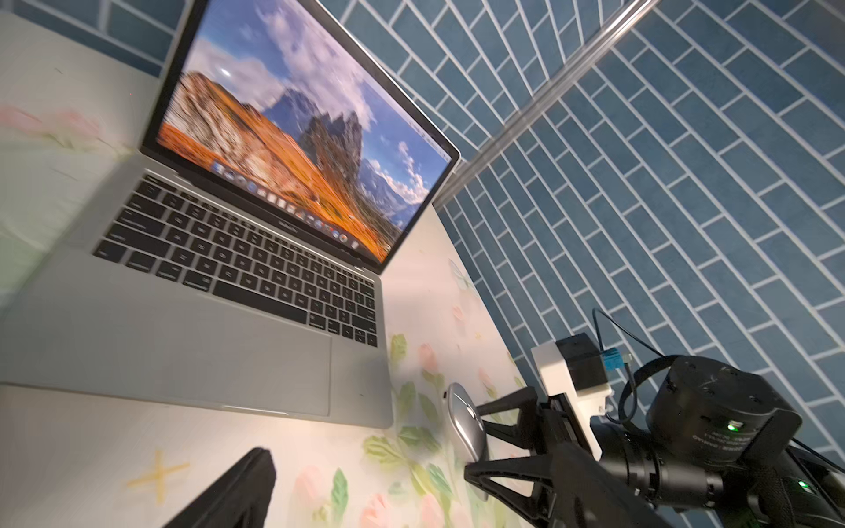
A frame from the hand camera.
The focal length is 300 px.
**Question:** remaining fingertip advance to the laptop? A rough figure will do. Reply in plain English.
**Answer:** To be level with the laptop, the gripper must still advance 170 mm.

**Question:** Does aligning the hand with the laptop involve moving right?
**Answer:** No.

